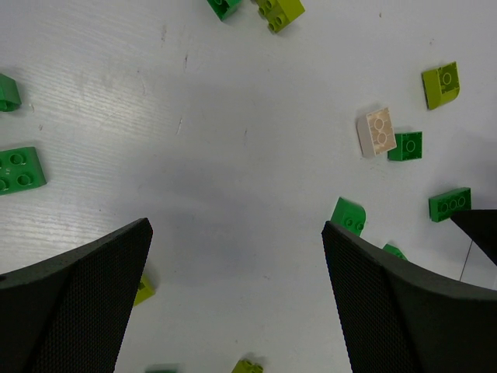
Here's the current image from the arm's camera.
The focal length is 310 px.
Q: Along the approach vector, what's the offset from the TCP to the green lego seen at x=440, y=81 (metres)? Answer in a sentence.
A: Along where the gripper points, the separation between its tips and the green lego seen at x=440, y=81 is 0.241 meters.
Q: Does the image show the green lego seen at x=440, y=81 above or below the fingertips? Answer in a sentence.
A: In the image, the green lego seen at x=440, y=81 is above the fingertips.
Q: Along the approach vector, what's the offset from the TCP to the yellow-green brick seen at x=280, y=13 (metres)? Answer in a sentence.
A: Along where the gripper points, the separation between its tips and the yellow-green brick seen at x=280, y=13 is 0.209 meters.
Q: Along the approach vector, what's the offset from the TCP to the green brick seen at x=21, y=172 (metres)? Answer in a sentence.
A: Along where the gripper points, the separation between its tips and the green brick seen at x=21, y=172 is 0.070 meters.
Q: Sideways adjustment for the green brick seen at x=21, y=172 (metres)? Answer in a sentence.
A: The off-center distance of the green brick seen at x=21, y=172 from the gripper centerline is 0.166 meters to the left.
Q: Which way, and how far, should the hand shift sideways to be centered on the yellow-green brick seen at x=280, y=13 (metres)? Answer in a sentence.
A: I need to move sideways to line up with the yellow-green brick seen at x=280, y=13, and the move is 0.033 meters to the right.
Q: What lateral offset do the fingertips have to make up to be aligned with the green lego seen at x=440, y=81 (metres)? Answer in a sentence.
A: To line the gripper up with the green lego seen at x=440, y=81, it needs to move 0.229 meters to the right.
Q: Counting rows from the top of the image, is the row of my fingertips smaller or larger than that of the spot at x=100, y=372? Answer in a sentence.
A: The row number is smaller for the fingertips.
